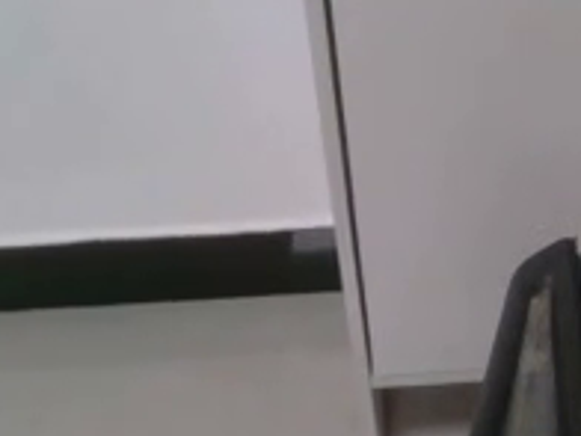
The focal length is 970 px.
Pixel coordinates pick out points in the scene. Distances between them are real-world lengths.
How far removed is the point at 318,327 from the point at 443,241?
1.102 feet

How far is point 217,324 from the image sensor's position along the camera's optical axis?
2.886 ft

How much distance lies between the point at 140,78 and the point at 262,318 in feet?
0.74

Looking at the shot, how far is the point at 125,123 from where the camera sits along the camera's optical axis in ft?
2.69

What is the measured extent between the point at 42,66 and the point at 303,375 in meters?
0.31

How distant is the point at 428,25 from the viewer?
0.46 metres

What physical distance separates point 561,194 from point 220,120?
1.174 feet

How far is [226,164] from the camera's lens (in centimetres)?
83.7

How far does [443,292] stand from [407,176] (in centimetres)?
8.7

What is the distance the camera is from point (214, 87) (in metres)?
0.79

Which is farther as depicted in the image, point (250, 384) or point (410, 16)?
point (250, 384)

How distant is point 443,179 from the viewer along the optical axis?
1.687ft

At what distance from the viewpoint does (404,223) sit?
53.2 cm

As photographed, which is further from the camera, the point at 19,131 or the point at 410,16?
the point at 19,131

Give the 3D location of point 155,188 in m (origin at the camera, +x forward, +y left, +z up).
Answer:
(0.855, 0.106, 0.022)

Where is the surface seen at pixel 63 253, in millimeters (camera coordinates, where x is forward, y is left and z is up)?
(892, 187, -33)

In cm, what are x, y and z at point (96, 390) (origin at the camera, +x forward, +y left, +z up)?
(84.3, 15.5, -14.4)

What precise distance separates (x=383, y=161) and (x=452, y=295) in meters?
0.10

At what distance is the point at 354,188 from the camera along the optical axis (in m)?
0.52

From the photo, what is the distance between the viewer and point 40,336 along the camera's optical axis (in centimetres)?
89.7
